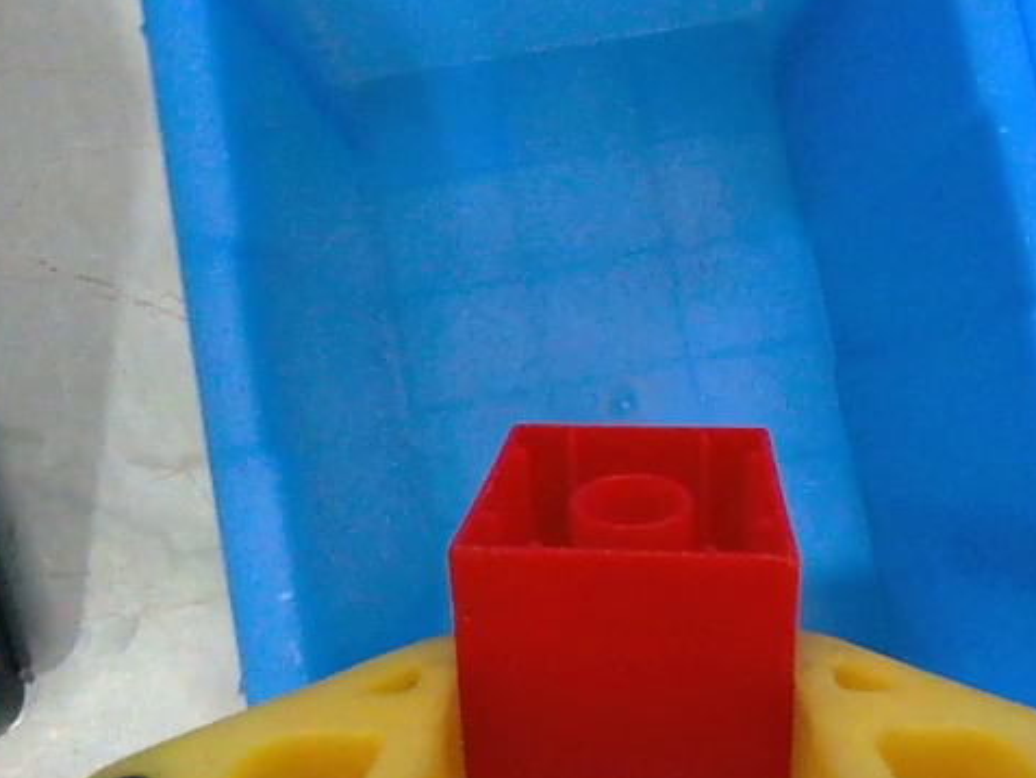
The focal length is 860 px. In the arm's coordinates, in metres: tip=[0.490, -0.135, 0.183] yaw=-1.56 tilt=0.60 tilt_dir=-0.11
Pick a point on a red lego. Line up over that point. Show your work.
Red lego: at (626, 685)
Where the gripper would land: (624, 684)
Gap right in the image ≈ -0.001 m
Gap up in the image ≈ 0.003 m
Image right, in the arm's axes = (cos(yaw), sin(yaw)) = (cos(-1.56), sin(-1.56)) = (0.011, -1.000)
Image up, in the arm's axes = (-sin(yaw), cos(yaw)) = (1.000, 0.011)
Move = gap right × image right + gap up × image up = -0.001 × (0.011, -1.000) + 0.003 × (1.000, 0.011) = (0.003, 0.001) m
New position = tip + move = (0.490, -0.135) + (0.003, 0.001) = (0.493, -0.134) m
Length of the move = √(0.003² + 0.001²) = 0.003 m
Lined up already (within 0.02 m)? 0.003 < 0.02, so yes
